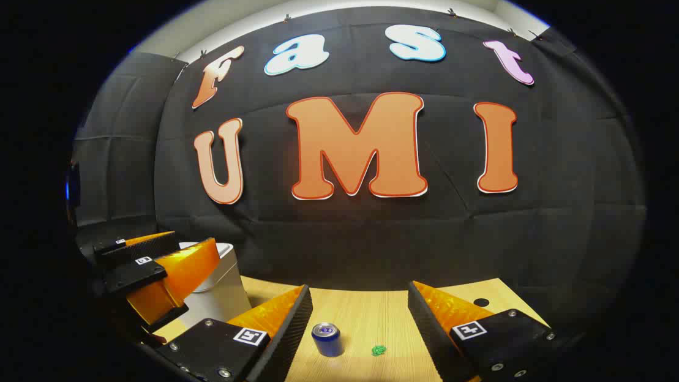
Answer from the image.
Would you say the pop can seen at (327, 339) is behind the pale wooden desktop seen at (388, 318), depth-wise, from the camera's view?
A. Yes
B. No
B. No
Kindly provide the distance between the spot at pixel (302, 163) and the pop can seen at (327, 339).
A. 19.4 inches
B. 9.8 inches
A. 19.4 inches
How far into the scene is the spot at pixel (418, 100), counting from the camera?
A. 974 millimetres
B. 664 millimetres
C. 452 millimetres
C. 452 millimetres
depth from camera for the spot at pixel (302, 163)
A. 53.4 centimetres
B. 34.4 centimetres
A. 53.4 centimetres
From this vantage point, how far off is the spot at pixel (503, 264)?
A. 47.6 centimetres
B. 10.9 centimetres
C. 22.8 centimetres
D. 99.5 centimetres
A. 47.6 centimetres
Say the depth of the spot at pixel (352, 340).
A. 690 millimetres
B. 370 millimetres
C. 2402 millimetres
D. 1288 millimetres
B. 370 millimetres
